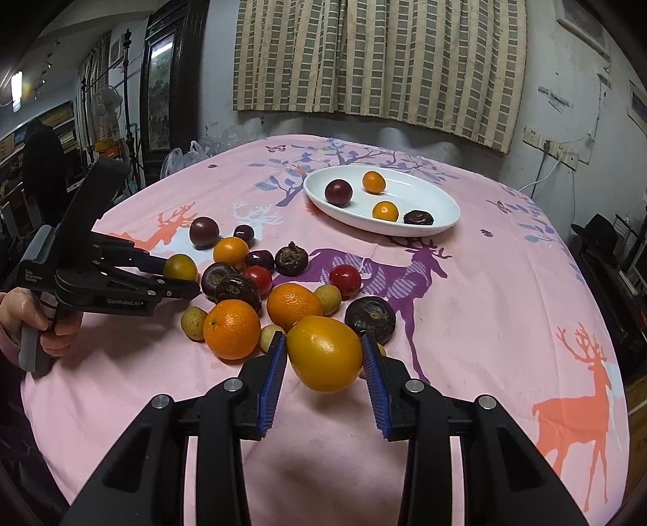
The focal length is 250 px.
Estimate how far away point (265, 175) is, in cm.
47.4
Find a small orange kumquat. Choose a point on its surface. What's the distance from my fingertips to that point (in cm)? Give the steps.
Where the fingertips would meet: pixel (327, 344), depth: about 12.9 cm
Small orange kumquat: pixel (324, 353), depth: about 11.2 cm
Ahead = object depth - fingertip depth = 11.2 - 12.9 = -1.7 cm
Right of the fingertips: about -0.1 cm
Down from the fingertips: about 0.0 cm
Total distance = sqrt(ahead^2 + right^2 + down^2) = sqrt((-1.7)^2 + (-0.1)^2 + 0.0^2) = 1.7 cm
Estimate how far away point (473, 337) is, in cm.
20.0
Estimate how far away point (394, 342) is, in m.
0.20
